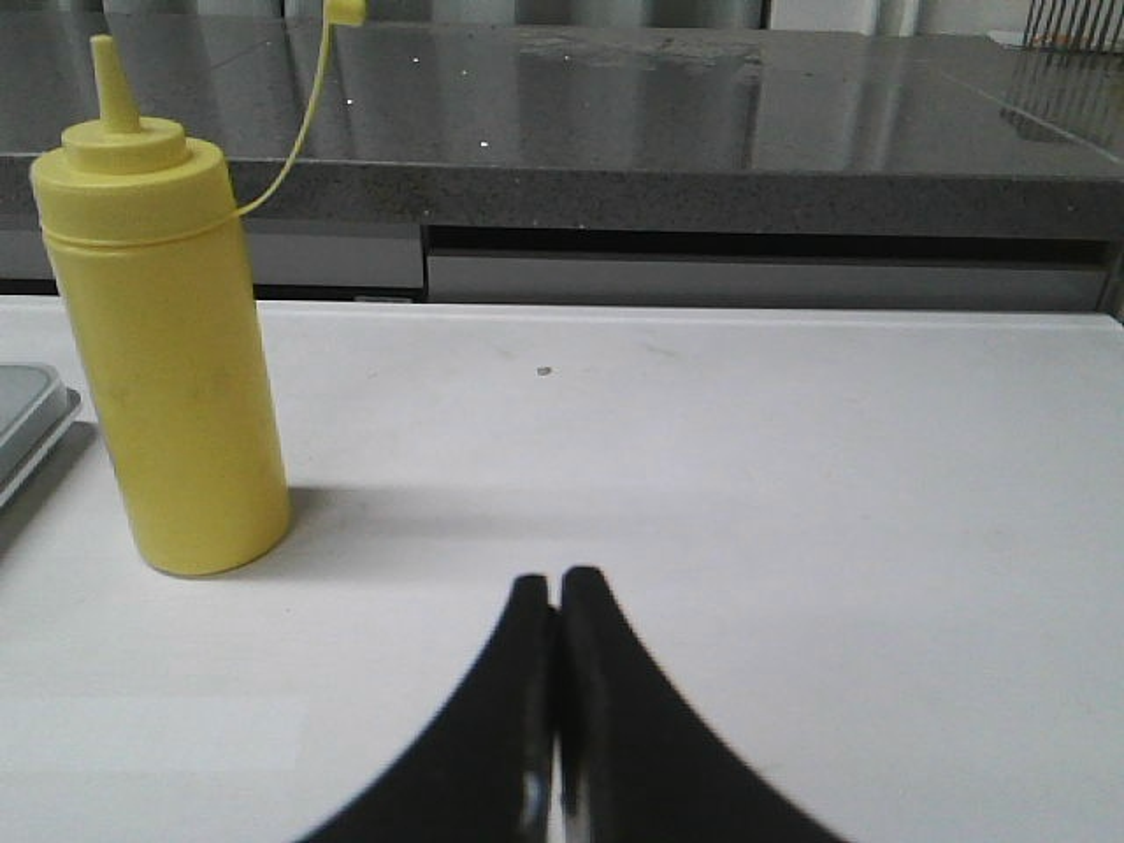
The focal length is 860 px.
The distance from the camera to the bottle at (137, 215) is 276 millimeters.
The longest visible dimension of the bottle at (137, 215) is 199 millimeters.
